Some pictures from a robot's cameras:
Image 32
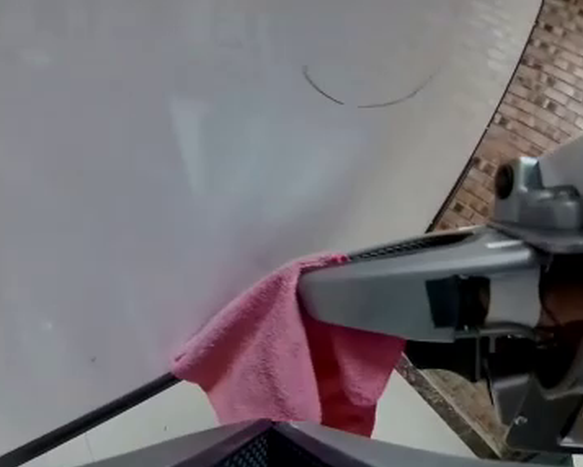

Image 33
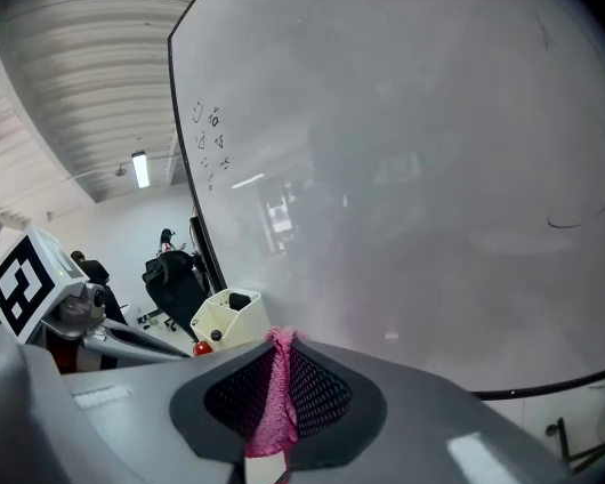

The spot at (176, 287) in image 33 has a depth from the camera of 0.797 m.
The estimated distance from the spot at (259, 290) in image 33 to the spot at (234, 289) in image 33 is 0.074 m.
